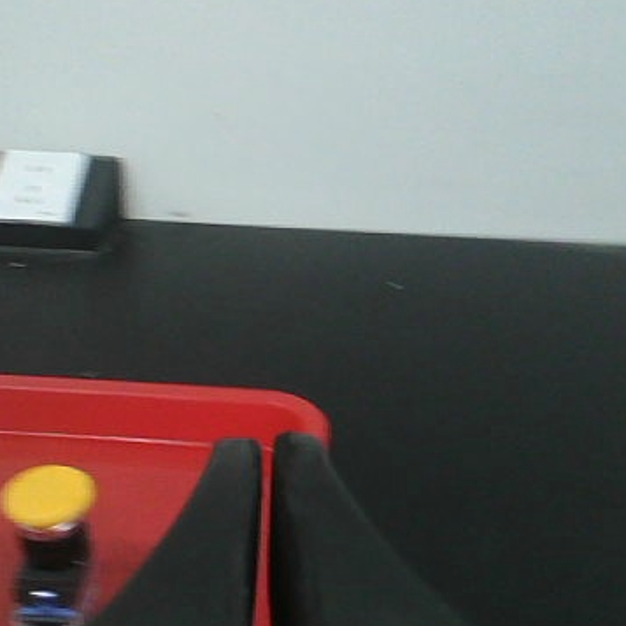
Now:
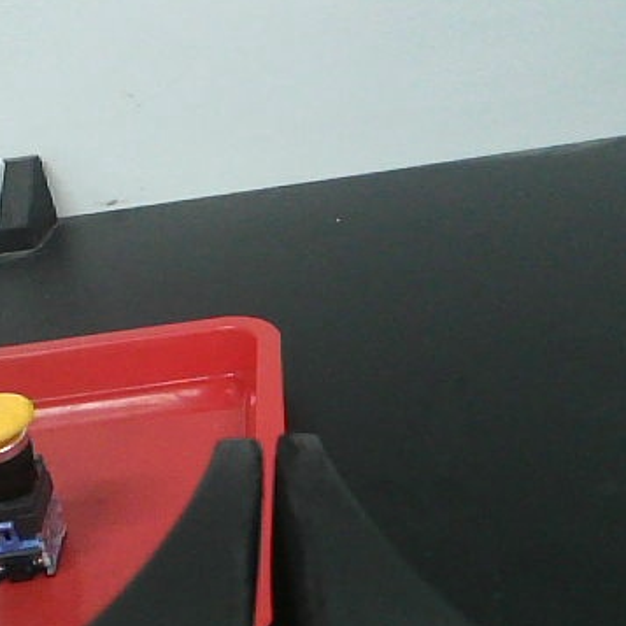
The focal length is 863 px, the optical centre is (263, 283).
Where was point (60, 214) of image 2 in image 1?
[127, 216]
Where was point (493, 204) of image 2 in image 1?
[553, 301]
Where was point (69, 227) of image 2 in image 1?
[135, 232]
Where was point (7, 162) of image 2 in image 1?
[88, 159]
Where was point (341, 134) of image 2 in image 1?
[415, 190]
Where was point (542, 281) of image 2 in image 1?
[587, 408]
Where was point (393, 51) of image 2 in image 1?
[483, 122]
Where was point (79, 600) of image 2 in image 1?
out of view
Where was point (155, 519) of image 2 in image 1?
hidden
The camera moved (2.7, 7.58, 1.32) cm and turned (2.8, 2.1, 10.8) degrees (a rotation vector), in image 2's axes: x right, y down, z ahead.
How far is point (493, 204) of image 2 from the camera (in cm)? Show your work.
In image 1: (553, 301)
Lens distortion: small
Without the rotation = (553, 301) rotated by (-2.8, -2.1, -10.8) degrees = (521, 291)
Disparity in y = 291 - 204 = 87 px
Pixels from centre = 291 - 283 = 8 px
Depth = (focal length * move down - pixels from centre * move ahead) / disparity = (863 * 7.58 - 8 * 1.32) / 87 = (6541.54 - 10.56) / 87 = 6530.98 / 87 = 75.1 cm
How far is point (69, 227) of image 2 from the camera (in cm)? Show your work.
In image 1: (135, 232)
Lens distortion: small
Without the rotation = (135, 232) rotated by (-2.8, -2.1, -10.8) degrees = (99, 302)
Disparity in y = 302 - 227 = 75 px
Pixels from centre = 302 - 283 = 19 px
Depth = (focal length * move down - pixels from centre * move ahead) / disparity = (863 * 7.58 - 19 * 1.32) / 75 = (6541.54 - 25.08) / 75 = 6516.46 / 75 = 86.9 cm
